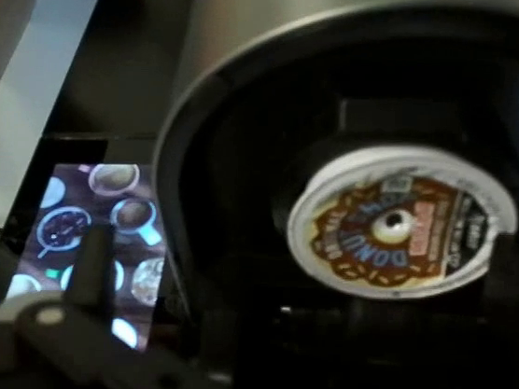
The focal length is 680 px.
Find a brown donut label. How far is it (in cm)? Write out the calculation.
Position in the image: (398, 235)
Edge pixels: (309, 232), (487, 232)
Span in pixels = 487 - 309 = 178 px
Actual span ≈ 4.0 cm
Depth = focal length · actual span / span in pixels = 680 · 4.0 / 178 = 15.3 cm
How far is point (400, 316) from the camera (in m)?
0.196
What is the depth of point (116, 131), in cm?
29.9
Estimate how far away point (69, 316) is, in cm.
11.6
